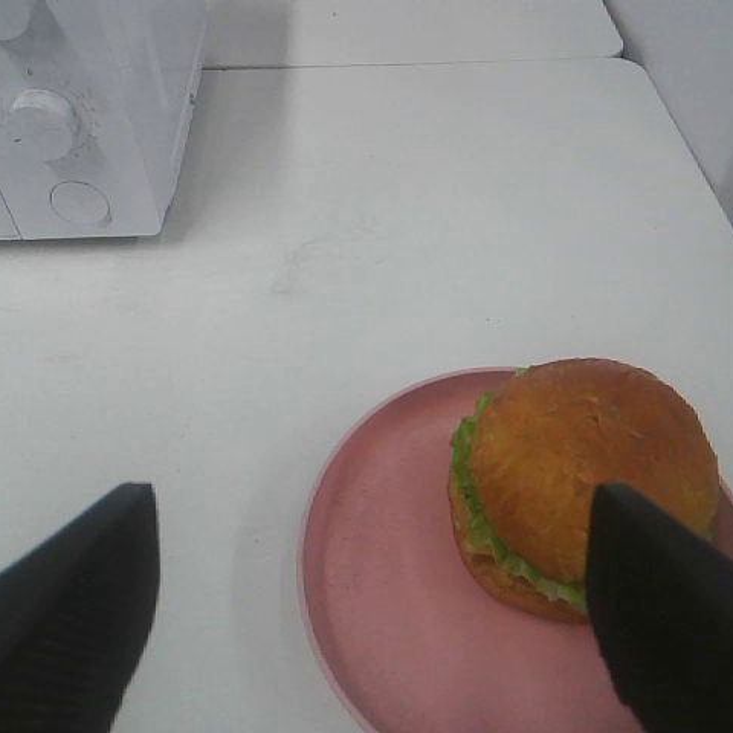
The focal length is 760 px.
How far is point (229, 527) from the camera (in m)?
0.39
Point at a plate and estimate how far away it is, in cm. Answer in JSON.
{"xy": [391, 564], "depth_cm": 36.9}
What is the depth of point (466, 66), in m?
0.69
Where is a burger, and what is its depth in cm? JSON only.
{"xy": [582, 483], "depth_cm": 29.1}
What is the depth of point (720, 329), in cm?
47.9
